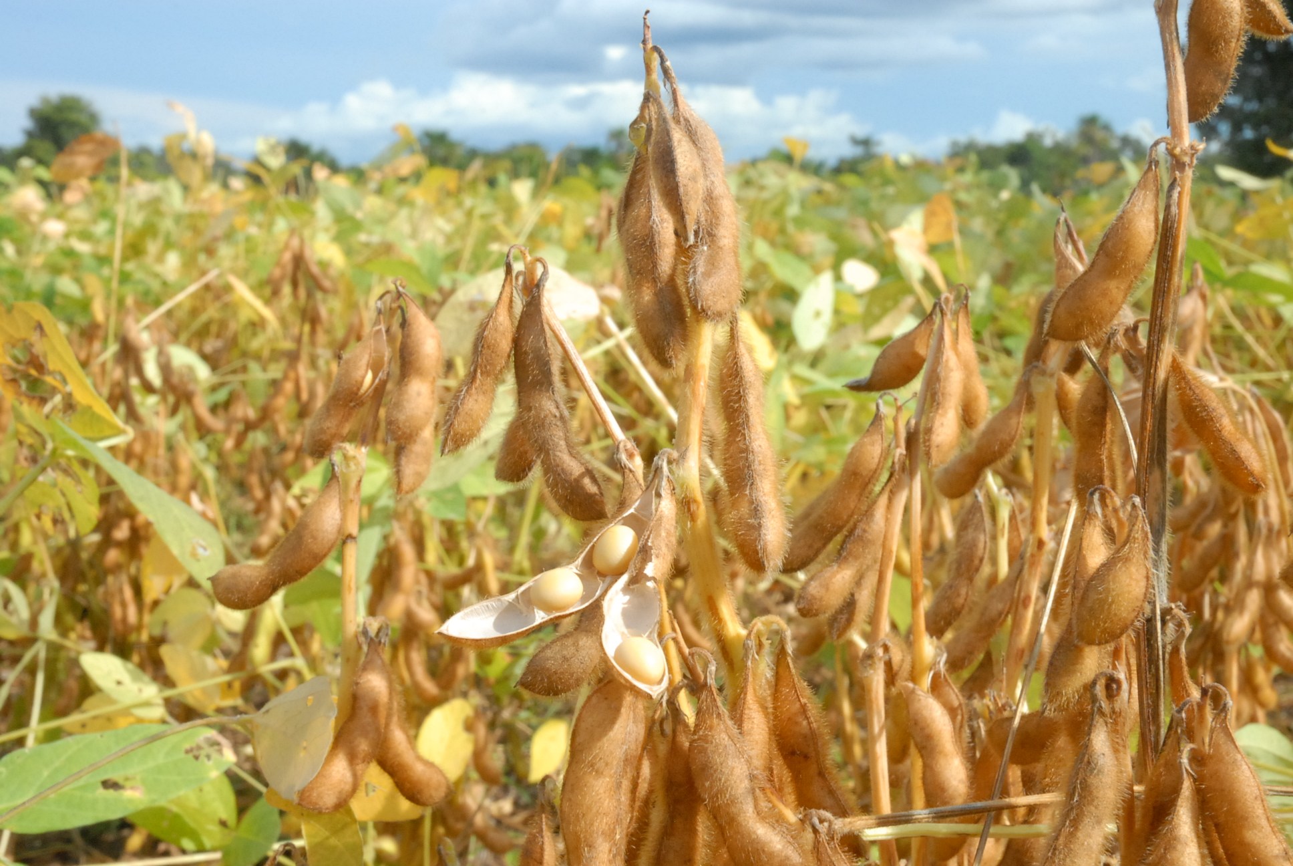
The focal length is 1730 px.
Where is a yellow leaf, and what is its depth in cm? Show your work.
Position in the image: (295, 734)
Edge pixels: (274, 788), (321, 677)
Size in pixels = √((321 - 274)² + (788 - 677)²) = 121 px
True size ≈ 2.4 cm
Depth = focal length × true size / size in pixels = 1730 × 2.4 / 121 = 34.3 cm
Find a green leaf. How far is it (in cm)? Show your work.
Position in the image: (161, 512)
Edge pixels: (59, 422), (220, 567)
Size in pixels = √((220 - 59)² + (567 - 422)²) = 217 px
True size ≈ 5.3 cm
Depth = focal length × true size / size in pixels = 1730 × 5.3 / 217 = 42.3 cm
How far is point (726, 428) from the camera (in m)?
0.32
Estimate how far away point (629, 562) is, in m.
0.29
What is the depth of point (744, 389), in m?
0.31
